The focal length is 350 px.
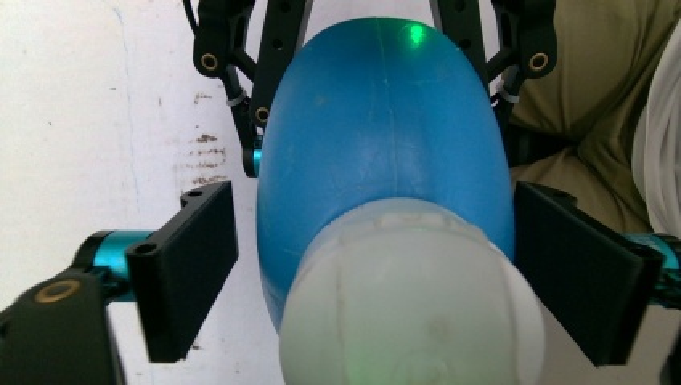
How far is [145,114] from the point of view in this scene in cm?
28.2

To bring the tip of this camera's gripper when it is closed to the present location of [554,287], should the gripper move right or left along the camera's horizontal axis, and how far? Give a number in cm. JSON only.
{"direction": "right", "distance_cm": 4.1}

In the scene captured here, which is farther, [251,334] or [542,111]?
[542,111]

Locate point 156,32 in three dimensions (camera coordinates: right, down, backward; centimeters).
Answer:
(-14.7, -12.7, -27.6)

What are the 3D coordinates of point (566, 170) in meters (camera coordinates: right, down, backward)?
(0.285, -0.027, -0.438)

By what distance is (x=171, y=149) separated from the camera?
0.285 m

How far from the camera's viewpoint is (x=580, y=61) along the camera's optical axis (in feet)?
1.278

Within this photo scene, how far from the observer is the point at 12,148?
0.938ft

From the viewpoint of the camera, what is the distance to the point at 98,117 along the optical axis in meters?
0.283

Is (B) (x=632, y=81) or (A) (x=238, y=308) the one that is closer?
(A) (x=238, y=308)

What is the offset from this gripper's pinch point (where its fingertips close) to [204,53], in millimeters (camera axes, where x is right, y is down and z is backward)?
(-64, -63, -26)

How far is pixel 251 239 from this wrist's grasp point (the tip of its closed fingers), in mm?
200

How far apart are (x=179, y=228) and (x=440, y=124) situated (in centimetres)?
6.2

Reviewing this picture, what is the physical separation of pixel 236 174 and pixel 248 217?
3.7 centimetres

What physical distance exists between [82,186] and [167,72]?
0.392 feet

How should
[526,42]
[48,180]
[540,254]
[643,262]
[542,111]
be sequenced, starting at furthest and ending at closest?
1. [542,111]
2. [48,180]
3. [526,42]
4. [540,254]
5. [643,262]

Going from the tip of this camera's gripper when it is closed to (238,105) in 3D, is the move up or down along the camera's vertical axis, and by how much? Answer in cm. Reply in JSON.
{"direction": "up", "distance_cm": 4.6}

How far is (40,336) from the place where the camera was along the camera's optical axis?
0.053 meters

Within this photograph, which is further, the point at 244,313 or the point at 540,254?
the point at 244,313

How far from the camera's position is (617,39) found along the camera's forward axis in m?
0.375

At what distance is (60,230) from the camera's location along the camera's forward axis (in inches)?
11.51

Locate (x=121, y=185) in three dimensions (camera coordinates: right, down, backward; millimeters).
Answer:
(-183, -6, -288)

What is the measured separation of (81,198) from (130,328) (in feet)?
0.390

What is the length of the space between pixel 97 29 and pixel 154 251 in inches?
11.67

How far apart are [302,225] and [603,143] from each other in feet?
1.505

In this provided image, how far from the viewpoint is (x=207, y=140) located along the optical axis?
0.284 metres

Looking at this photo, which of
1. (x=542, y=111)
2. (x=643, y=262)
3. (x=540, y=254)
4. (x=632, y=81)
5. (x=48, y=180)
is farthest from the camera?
(x=542, y=111)
